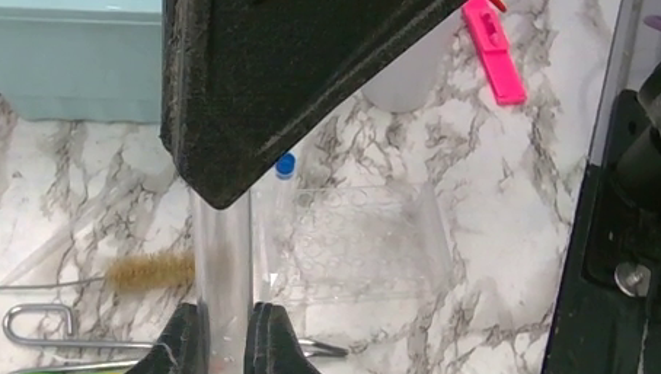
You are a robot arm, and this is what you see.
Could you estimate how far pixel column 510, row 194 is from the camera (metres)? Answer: The camera is separated from pixel column 510, row 194 by 0.524 m.
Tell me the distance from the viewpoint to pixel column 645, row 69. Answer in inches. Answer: Looking through the camera, pixel column 645, row 69 is about 24.3 in away.
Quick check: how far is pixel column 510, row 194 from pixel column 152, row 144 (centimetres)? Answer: A string stretched from pixel column 510, row 194 to pixel column 152, row 144 would measure 29.1 cm.
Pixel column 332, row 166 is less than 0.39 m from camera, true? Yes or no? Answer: no
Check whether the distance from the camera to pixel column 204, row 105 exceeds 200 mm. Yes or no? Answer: no
